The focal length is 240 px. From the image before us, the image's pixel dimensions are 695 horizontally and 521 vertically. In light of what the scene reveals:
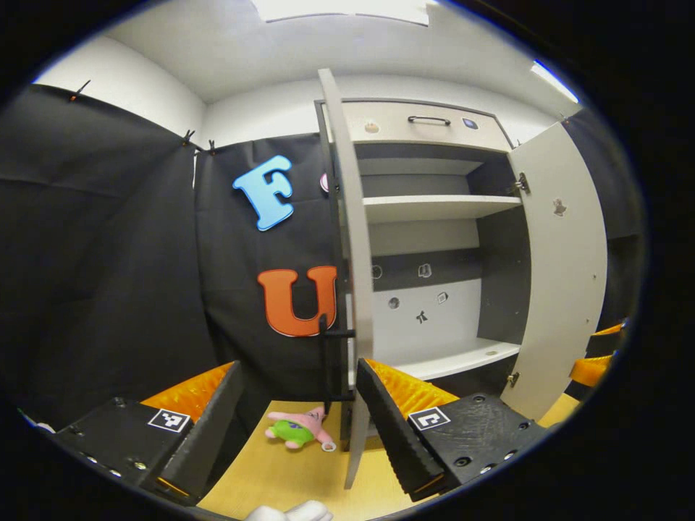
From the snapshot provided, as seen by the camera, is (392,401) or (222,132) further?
(222,132)

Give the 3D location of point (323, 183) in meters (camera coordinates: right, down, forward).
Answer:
(-0.085, -0.339, 0.849)

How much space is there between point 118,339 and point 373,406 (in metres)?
0.728

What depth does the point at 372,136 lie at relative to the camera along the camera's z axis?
1.344 ft

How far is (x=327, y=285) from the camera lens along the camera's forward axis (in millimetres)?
839

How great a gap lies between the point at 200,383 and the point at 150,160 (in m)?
0.897

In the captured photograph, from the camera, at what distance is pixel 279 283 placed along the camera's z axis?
2.702 ft

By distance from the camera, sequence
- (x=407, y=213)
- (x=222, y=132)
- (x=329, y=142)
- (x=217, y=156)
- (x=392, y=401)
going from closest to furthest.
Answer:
(x=392, y=401), (x=329, y=142), (x=407, y=213), (x=217, y=156), (x=222, y=132)

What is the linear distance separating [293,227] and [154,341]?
68.3 cm

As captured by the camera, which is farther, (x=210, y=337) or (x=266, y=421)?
(x=210, y=337)

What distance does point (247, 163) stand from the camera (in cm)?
82.7

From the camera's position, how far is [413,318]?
699 millimetres

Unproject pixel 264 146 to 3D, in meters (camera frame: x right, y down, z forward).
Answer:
(-0.332, -0.564, 0.840)

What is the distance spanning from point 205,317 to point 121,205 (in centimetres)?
59.0

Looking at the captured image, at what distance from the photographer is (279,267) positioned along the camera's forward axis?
0.826m

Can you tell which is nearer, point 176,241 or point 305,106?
point 176,241

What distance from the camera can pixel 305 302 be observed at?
0.834 metres

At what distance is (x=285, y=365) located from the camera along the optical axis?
813 mm

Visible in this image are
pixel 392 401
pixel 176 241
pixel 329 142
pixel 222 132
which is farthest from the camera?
pixel 222 132

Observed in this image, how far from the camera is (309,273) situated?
2.746ft

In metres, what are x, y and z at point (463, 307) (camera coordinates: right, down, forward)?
(0.406, 0.178, 0.713)

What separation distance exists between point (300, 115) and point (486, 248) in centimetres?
132.9

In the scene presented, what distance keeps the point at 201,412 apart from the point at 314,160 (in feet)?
3.147
